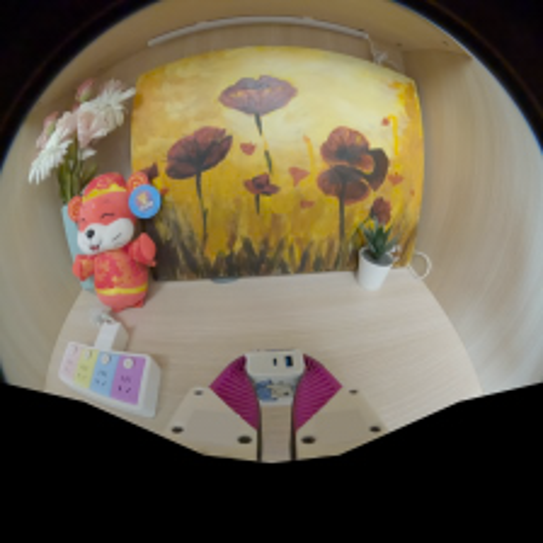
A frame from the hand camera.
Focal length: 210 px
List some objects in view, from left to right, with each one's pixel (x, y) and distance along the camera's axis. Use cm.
1. red plush toy: [117, 263], 25.8 cm
2. pink flower: [248, 149], 26.1 cm
3. yellow flower painting: [260, 158], 26.9 cm
4. pink flower: [296, 173], 28.1 cm
5. potted green plant: [376, 260], 31.2 cm
6. pink flower: [393, 178], 28.4 cm

